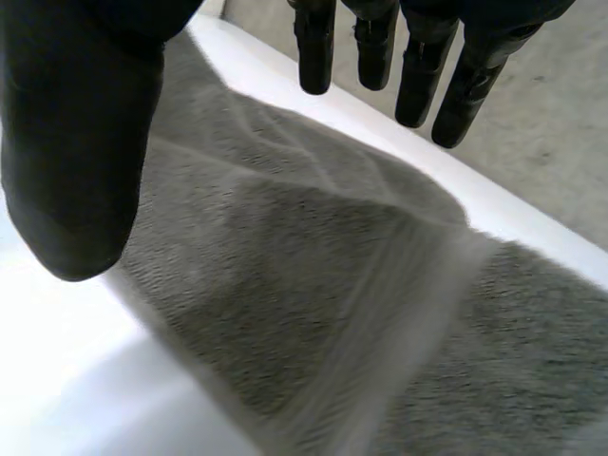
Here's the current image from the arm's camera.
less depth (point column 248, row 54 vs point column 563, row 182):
point column 563, row 182
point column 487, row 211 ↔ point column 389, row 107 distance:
31.4 cm
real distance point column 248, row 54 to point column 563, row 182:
58.6 cm
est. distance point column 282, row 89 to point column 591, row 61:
45.3 cm
